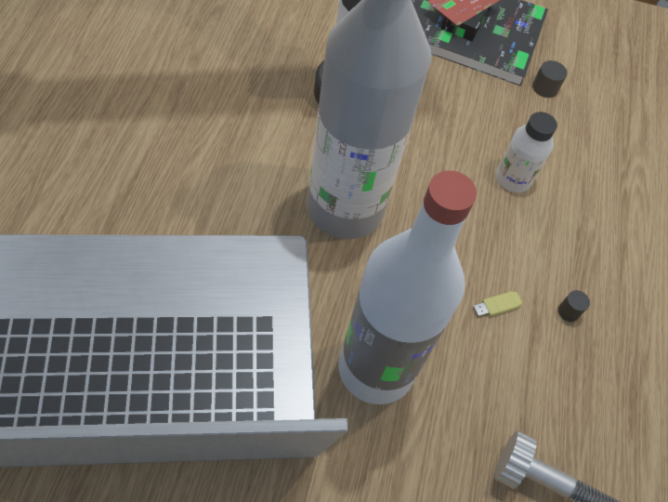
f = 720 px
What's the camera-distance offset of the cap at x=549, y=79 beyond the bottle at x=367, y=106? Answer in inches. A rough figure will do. Approx. 12 inches
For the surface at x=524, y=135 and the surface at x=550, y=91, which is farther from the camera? The surface at x=550, y=91
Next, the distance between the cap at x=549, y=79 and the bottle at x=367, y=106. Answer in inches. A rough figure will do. Approx. 15 inches
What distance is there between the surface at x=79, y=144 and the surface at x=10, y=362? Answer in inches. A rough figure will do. Approx. 10 inches
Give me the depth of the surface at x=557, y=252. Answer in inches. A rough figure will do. Approx. 31 inches
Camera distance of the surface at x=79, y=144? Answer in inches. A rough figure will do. Approx. 31 inches
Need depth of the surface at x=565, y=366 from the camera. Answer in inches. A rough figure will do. Approx. 29 inches
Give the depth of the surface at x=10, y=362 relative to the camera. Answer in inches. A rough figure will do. Approx. 26 inches
